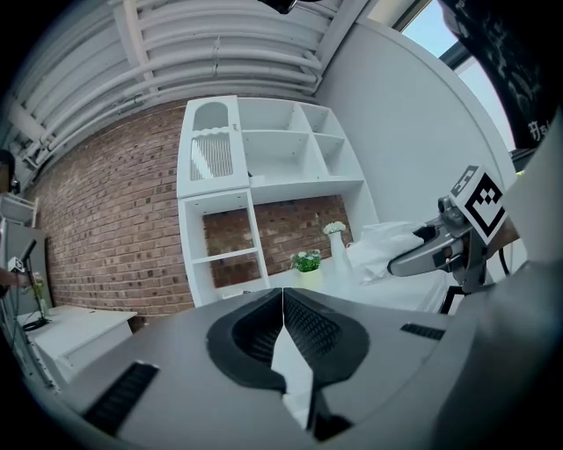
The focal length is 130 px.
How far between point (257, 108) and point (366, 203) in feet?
3.056

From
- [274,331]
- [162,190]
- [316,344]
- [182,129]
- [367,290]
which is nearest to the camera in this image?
[316,344]

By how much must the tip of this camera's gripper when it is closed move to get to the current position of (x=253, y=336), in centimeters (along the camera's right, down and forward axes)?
(-2.5, 1.6, -4.3)

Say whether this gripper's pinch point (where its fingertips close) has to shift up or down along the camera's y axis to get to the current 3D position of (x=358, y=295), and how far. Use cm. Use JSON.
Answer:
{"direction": "down", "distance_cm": 20.4}

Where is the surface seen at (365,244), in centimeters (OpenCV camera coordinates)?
(12.1, 2.9, 17.1)

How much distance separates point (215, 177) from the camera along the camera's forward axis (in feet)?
1.609

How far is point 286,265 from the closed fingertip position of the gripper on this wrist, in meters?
0.743

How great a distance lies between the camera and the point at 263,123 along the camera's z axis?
832 mm

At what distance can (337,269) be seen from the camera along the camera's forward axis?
2.327 feet

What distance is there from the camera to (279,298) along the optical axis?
0.096m

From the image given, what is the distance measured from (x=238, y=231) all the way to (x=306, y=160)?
0.604m

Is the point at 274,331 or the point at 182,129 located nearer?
the point at 274,331

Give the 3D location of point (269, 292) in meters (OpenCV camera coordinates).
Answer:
(-0.009, 0.054, 0.098)

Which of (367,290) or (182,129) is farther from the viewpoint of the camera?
(182,129)

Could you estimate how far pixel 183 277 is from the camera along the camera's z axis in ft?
2.126

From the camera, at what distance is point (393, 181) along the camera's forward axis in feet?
2.665

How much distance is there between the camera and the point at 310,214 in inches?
36.70

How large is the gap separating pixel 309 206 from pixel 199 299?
0.842 meters

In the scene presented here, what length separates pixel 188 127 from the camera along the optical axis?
0.488 m

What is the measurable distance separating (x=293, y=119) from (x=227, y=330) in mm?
1086

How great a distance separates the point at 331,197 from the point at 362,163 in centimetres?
46.5

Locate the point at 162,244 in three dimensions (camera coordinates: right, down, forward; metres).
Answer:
(-0.714, 0.124, 0.641)

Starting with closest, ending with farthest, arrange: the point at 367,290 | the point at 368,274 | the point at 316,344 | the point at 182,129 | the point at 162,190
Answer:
the point at 316,344
the point at 368,274
the point at 367,290
the point at 182,129
the point at 162,190

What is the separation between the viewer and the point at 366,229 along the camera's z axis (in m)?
0.157

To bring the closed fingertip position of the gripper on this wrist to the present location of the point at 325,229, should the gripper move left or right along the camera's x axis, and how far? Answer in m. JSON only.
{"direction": "right", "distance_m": 0.254}

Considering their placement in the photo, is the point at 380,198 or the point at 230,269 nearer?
the point at 230,269

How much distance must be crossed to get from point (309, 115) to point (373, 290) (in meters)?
1.141
